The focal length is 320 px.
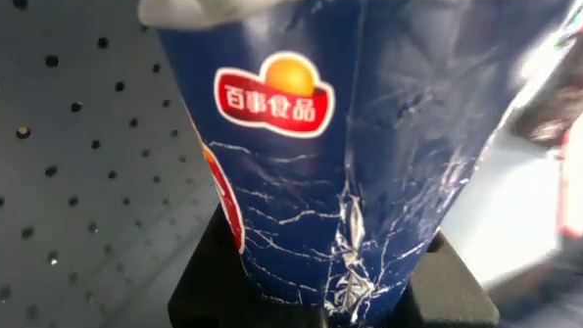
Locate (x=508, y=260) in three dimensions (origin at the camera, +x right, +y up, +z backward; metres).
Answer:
(0.204, -0.091, -0.304)

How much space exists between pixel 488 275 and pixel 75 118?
1.108 feet

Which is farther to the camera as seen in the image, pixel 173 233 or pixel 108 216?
pixel 173 233

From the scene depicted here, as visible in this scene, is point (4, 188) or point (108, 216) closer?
point (4, 188)

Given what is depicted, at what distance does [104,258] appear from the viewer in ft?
0.693

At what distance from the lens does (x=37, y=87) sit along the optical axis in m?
0.142

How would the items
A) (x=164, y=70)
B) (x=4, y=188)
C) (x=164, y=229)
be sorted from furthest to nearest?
(x=164, y=229), (x=164, y=70), (x=4, y=188)

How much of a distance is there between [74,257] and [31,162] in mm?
71

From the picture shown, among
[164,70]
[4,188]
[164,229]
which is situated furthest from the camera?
[164,229]

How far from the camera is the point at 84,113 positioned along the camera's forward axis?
0.540 ft

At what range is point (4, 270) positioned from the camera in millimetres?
158

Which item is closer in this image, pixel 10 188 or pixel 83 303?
pixel 10 188

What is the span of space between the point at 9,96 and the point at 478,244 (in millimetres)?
368

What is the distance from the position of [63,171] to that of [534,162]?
50.8cm

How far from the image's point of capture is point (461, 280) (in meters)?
0.070

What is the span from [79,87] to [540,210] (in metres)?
0.437

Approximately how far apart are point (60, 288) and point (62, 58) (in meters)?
0.136

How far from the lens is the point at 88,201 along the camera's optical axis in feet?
0.603

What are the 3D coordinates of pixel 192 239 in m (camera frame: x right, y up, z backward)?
(-0.090, -0.069, -0.293)

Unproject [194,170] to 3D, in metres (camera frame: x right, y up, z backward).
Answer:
(-0.076, -0.006, -0.253)

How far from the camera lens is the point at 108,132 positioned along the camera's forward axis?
18.0 centimetres

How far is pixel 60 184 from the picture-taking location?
0.545 ft

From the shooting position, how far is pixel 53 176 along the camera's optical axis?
16.1 centimetres
